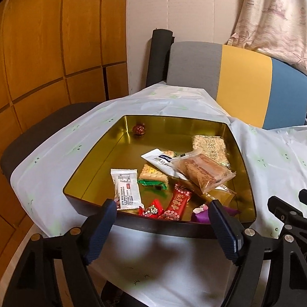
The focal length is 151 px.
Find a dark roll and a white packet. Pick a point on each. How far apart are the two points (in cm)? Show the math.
Dark roll: pixel (159, 55), depth ≈ 99.1 cm
White packet: pixel (125, 187), depth ≈ 24.8 cm
Offset across the image ≈ 88.2 cm
Depth offset = 99.1 - 24.8 = 74.3 cm
Straight-line distance = sqrt(offset across the image^2 + depth offset^2) = sqrt(88.2^2 + 74.3^2) = 115.3 cm
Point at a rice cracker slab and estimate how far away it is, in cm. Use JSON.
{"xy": [209, 146], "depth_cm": 31.4}
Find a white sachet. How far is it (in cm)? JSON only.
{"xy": [158, 158], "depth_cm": 28.2}
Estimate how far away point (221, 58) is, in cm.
80.0
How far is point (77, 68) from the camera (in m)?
0.74
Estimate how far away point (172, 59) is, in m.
0.93
